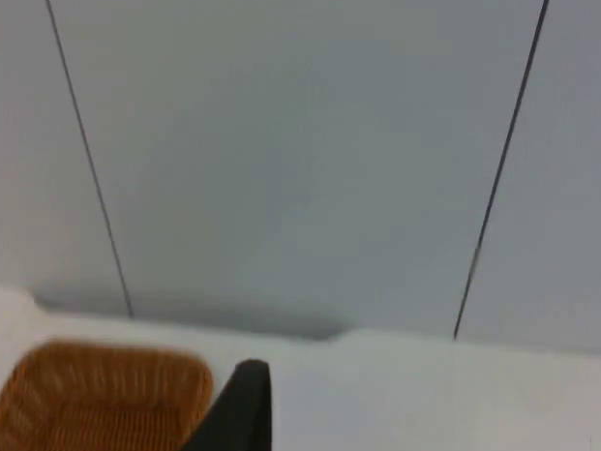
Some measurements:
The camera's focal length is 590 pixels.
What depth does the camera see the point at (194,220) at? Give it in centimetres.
Approx. 63.9 centimetres.
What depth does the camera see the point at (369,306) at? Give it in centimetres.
Approx. 68.5 centimetres.
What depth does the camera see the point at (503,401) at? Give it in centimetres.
Approx. 63.3 centimetres.
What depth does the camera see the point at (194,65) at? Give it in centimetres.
Approx. 52.3 centimetres.
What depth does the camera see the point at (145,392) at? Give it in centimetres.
Approx. 62.0 centimetres.
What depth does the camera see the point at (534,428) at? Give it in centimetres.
Approx. 60.7 centimetres.
